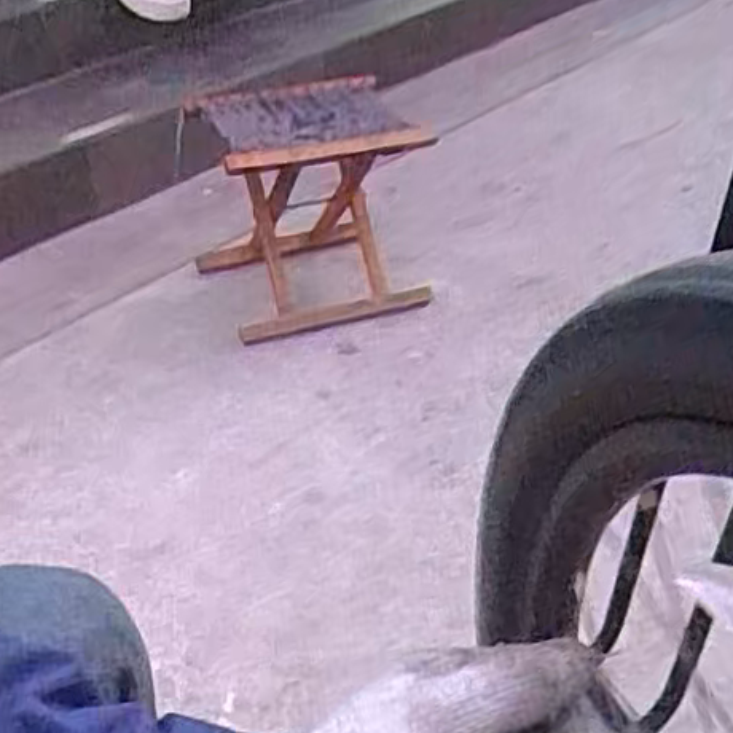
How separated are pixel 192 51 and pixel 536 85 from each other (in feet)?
2.734

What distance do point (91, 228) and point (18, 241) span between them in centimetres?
12.0

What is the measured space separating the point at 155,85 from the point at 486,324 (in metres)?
0.975

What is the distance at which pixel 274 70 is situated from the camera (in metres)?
2.149

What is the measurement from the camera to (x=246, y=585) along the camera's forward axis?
1.114 meters

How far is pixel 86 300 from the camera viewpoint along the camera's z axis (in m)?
1.566

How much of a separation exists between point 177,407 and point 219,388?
6.6cm

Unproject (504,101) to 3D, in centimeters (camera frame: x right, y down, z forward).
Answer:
(25.3, -48.7, 185.2)

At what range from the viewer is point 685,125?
1.676 m

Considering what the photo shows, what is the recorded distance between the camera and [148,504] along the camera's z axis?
1203mm

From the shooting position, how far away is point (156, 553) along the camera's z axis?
1.140 metres

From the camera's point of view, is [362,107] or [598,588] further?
[362,107]

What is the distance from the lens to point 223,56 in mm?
2233

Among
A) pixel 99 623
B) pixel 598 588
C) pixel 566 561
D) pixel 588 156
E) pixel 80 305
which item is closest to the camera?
pixel 99 623

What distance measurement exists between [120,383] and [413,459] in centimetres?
42.4

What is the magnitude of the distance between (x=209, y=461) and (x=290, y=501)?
122 mm

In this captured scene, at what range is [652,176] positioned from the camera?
1673mm

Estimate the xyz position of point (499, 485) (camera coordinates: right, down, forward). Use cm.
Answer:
(7.1, 6.3, 54.0)

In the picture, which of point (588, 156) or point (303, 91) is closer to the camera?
point (303, 91)

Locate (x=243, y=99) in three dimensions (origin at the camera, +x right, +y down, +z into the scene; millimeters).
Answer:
(-173, -374, 1408)

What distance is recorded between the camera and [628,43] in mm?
1906

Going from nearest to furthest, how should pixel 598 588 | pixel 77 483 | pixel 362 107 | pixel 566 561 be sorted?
pixel 566 561
pixel 598 588
pixel 77 483
pixel 362 107

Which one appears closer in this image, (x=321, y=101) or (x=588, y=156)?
(x=321, y=101)
